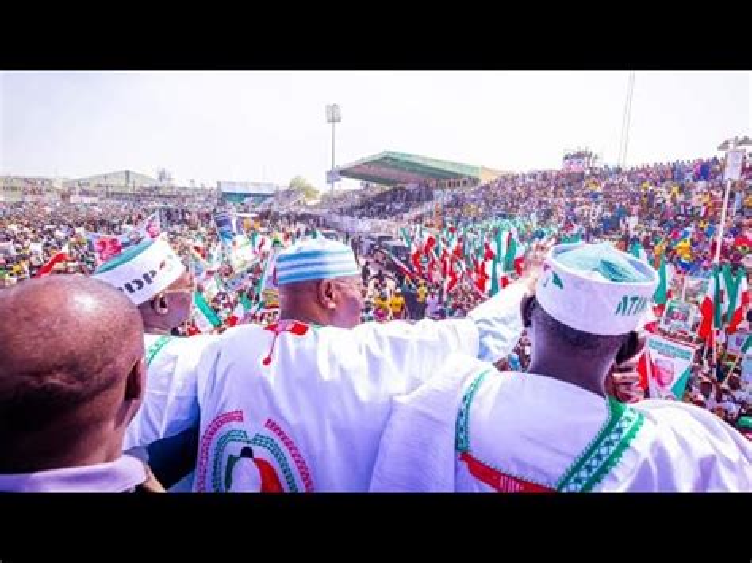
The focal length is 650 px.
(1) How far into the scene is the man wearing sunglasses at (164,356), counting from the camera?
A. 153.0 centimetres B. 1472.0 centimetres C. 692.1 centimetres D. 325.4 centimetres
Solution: A
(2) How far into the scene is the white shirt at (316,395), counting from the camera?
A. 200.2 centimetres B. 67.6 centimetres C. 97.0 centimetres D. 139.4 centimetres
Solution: D
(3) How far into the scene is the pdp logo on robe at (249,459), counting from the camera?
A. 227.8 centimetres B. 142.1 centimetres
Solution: B
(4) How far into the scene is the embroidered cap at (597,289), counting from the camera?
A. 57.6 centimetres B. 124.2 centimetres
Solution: B
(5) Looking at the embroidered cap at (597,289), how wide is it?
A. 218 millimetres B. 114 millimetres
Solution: A
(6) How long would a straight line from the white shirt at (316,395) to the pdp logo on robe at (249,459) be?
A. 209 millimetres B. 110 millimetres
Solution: A
